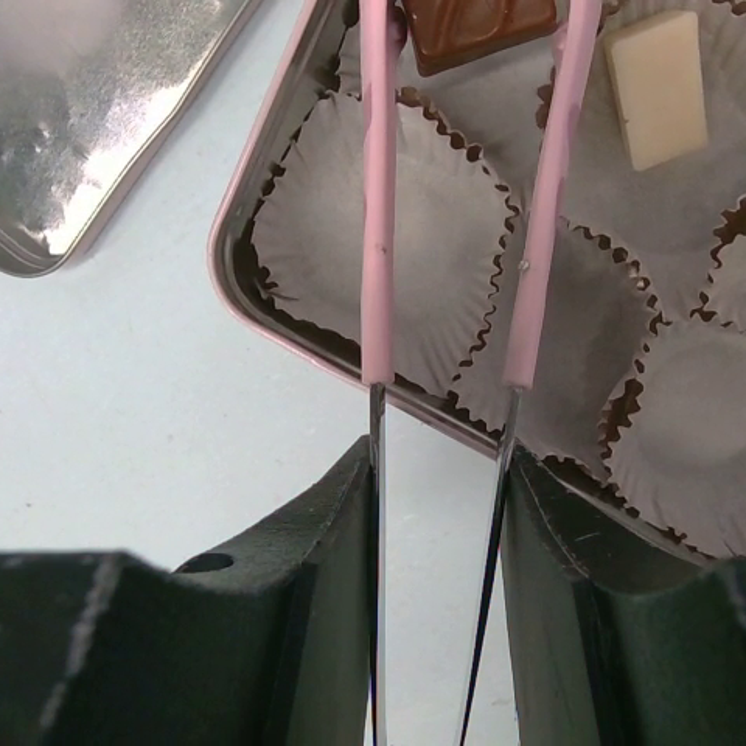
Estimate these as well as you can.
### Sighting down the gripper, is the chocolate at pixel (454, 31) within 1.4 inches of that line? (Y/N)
N.

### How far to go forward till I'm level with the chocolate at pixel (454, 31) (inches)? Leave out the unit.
2.7

